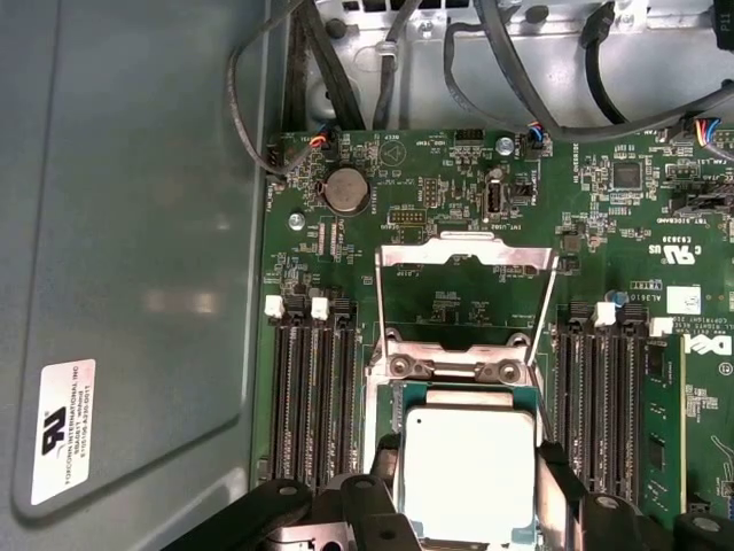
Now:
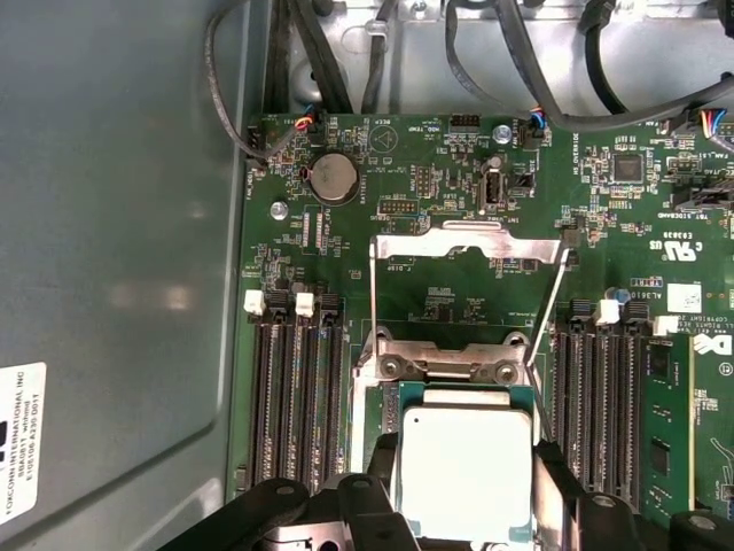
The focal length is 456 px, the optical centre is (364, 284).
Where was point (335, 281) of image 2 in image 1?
[349, 287]
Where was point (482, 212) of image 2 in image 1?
[486, 220]
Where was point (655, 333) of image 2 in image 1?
[651, 334]
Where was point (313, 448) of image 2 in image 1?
[329, 441]
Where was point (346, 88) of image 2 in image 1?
[359, 106]
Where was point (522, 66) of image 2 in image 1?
[516, 85]
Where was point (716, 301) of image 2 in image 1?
[715, 303]
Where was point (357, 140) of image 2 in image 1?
[368, 155]
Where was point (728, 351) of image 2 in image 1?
[728, 352]
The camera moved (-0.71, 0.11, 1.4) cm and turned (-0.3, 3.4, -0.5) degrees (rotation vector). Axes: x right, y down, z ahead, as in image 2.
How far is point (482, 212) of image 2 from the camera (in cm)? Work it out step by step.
Match in image 1: (486, 220)
Lens distortion: small
Without the rotation = (486, 220) rotated by (0.3, -3.4, 0.5) degrees = (458, 219)
Disparity in x = 458 - 482 = -24 px
Pixels from centre = 458 - 364 = 94 px
Depth = (focal length * move right - pixels from centre * move ahead) / disparity = (456 * (-0.71) - 94 * 1.4) / (-24) = (-323.76 - 131.6) / (-24) = -455.36 / (-24) = 19.0 cm
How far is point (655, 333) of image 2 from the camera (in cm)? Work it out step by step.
Match in image 1: (651, 334)
Lens distortion: small
Without the rotation = (651, 334) rotated by (0.3, -3.4, 0.5) degrees = (614, 332)
Disparity in x = 614 - 655 = -41 px
Pixels from centre = 614 - 364 = 250 px
Depth = (focal length * move right - pixels from centre * move ahead) / disparity = (456 * (-0.71) - 250 * 1.4) / (-41) = (-323.76 - 350) / (-41) = -673.76 / (-41) = 16.4 cm
